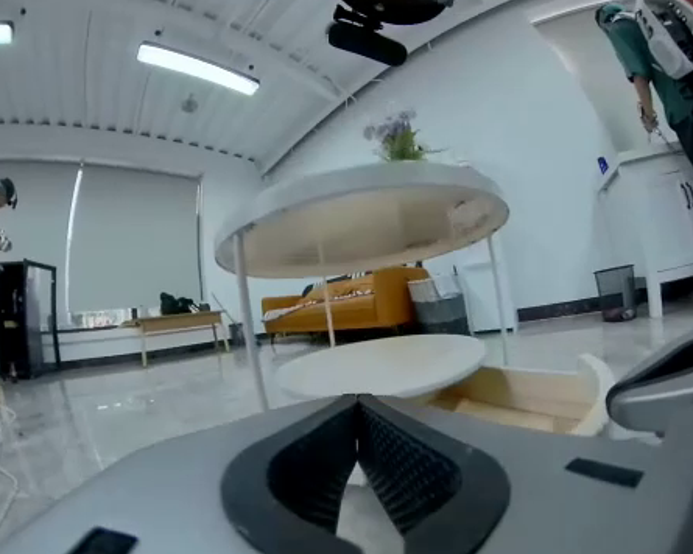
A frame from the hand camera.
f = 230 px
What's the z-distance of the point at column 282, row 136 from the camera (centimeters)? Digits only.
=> 296.7
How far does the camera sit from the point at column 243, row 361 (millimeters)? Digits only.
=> 1694
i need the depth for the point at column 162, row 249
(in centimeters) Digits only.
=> 257.3
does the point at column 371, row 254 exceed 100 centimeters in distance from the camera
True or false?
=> False.
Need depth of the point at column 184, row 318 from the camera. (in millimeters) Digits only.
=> 1984
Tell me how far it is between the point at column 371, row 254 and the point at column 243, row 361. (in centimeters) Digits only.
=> 157.8
